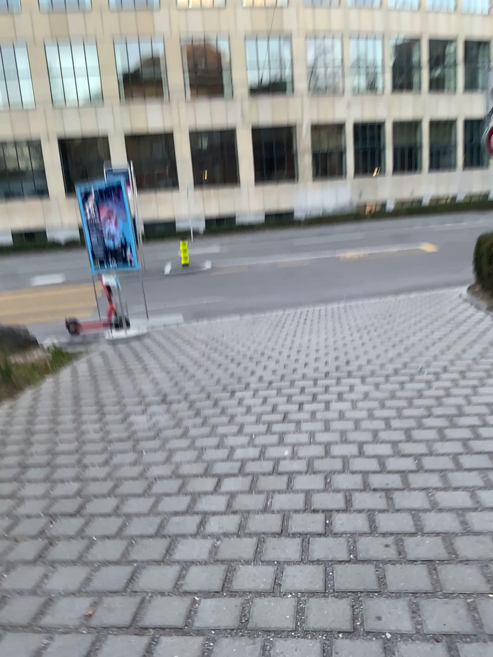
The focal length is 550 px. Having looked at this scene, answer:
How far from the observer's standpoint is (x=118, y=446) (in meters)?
3.64

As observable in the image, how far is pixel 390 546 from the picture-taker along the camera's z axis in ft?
7.46

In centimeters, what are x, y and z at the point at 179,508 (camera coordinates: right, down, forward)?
(-33, 94, 276)

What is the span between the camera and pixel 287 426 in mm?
3723

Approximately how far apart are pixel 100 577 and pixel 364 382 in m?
2.76

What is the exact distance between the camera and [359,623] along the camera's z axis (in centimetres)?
186

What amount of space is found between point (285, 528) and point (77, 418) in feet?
7.69

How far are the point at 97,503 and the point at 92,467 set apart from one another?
0.49 m

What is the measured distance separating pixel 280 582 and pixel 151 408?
2459 millimetres

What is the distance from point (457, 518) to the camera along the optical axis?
2438 mm

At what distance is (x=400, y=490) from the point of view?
8.93 feet

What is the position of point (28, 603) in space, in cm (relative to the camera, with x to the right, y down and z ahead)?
(-85, 111, 216)

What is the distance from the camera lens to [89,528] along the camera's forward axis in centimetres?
264

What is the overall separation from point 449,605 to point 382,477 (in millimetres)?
966

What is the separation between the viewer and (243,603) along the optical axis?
2023 millimetres

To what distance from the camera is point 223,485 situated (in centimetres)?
297

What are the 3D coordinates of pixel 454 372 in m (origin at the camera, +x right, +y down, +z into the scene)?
(1.70, 0.41, 4.46)
